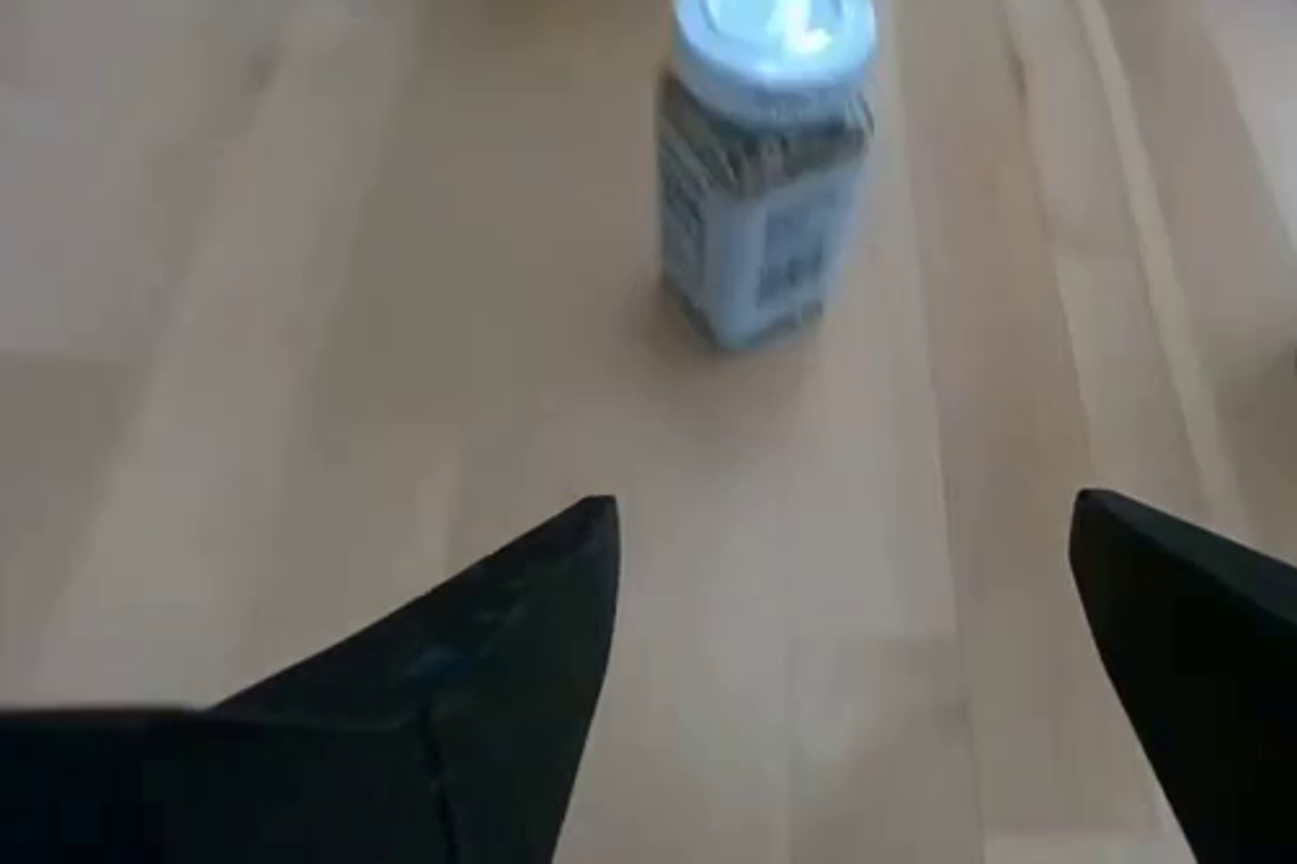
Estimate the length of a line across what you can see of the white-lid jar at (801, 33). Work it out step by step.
Actual size ≈ 4.2 cm
Endpoints: (676, 33), (875, 33)
Apparent size = 875 − 676 = 199 px
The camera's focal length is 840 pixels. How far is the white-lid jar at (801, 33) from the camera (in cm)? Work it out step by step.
Distance from the camera = focal length × actual size / apparent size = 840 × 4.2 / 199 = 17.7 cm
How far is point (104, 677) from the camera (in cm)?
20.3
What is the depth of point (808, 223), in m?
0.211
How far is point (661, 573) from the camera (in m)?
0.228
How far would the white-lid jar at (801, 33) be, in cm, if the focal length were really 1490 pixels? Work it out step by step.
Distance from the camera = focal length × actual size / apparent size = 1490 × 4.2 / 199 = 31.4 cm
